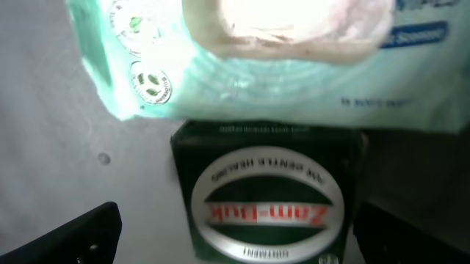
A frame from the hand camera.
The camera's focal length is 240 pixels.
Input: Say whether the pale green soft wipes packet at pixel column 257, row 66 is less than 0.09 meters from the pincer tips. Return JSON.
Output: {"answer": true}
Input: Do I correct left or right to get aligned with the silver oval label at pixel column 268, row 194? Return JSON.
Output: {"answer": "right"}
